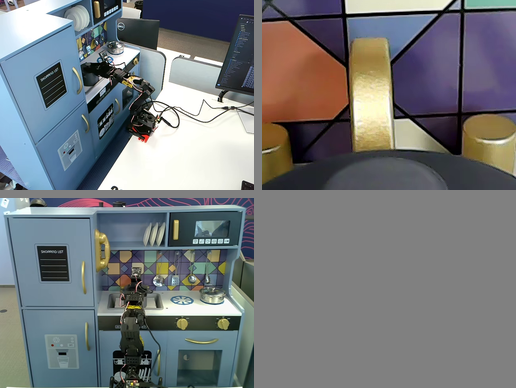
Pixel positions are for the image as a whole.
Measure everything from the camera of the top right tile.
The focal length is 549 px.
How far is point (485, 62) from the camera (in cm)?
27.9
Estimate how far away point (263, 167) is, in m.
0.25
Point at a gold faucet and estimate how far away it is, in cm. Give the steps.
Location: (372, 93)
Edge pixels: (350, 94), (392, 93)
Size in pixels = √((392 − 350)² + (94 − 93)²) = 42 px
True size ≈ 1.6 cm
Depth = focal length × true size / size in pixels = 549 × 1.6 / 42 = 20.9 cm
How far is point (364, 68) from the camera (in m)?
0.21
